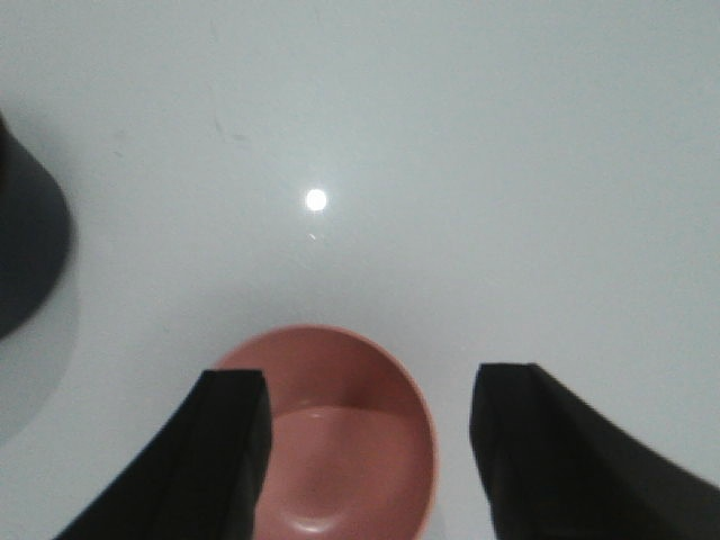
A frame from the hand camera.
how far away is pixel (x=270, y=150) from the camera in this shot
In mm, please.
Somewhere near 433 mm.
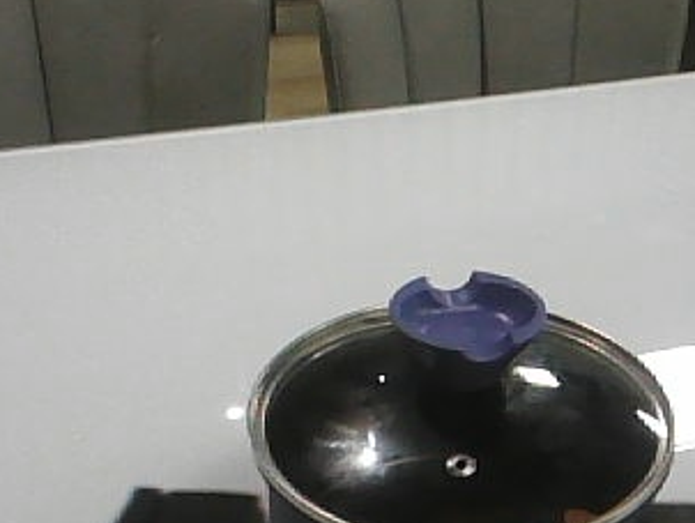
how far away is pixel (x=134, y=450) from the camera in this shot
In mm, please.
Somewhere near 584 mm.
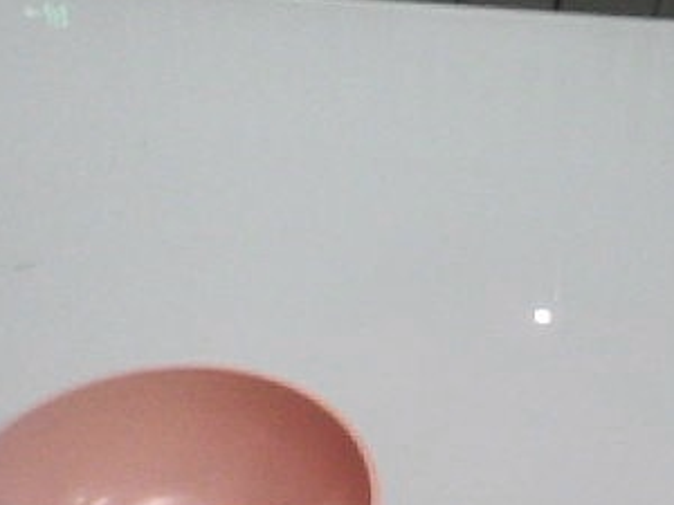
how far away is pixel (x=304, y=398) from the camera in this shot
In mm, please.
Somewhere near 384 mm.
